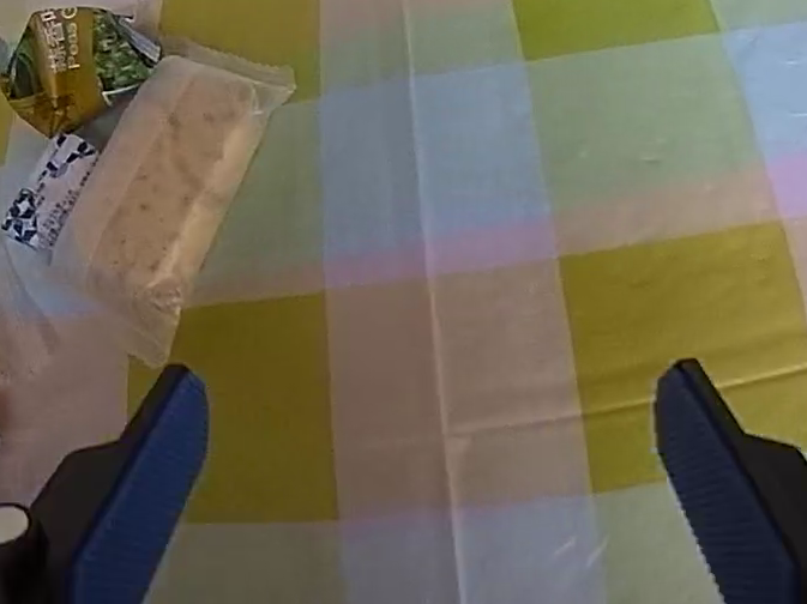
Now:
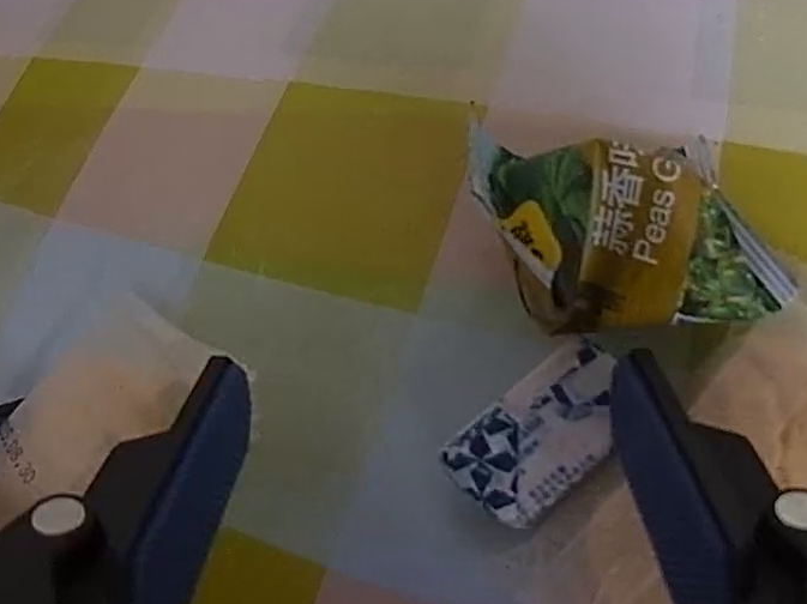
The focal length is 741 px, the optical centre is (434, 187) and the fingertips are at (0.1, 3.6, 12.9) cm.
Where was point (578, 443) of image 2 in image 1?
[63, 187]
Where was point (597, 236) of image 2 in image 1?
[53, 67]
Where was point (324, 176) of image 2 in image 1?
out of view
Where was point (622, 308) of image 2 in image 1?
[74, 101]
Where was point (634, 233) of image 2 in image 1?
[66, 55]
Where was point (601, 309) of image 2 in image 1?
[66, 108]
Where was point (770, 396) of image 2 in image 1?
[158, 114]
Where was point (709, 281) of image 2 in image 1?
[107, 63]
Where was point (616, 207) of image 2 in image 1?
[56, 46]
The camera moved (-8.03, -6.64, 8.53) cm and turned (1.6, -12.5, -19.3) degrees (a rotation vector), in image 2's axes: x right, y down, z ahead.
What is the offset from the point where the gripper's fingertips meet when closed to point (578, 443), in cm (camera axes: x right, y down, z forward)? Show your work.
Match in image 1: (63, 187)
Lens distortion: too large to triangulate
Depth ~ 12.1 cm
Right of the camera ~ 2.5 cm
Down from the camera ~ 4.4 cm
From the fingertips = (right, down, depth) - fingertips = (2.5, 4.4, 12.1) - (0.1, 3.6, 12.9) = (2.4, 0.8, -0.8) cm
If I closed now, would that point be between the fingertips? maybe
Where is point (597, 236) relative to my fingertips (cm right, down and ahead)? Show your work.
Match in image 1: (53, 67)
Lens distortion: too large to triangulate
Depth ~ 12.1 cm
Right of the camera = (x - centre x) * depth / focal length = (597 - 434) * 12.1 / 741 = 2.7 cm
Down from the camera = (y - centre y) * depth / focal length = (236 - 187) * 12.1 / 741 = 0.8 cm
From the fingertips = (right, down, depth) - fingertips = (2.7, 0.8, 12.1) - (0.1, 3.6, 12.9) = (2.6, -2.8, -0.8) cm
If I closed now, would that point be between the fingertips? no
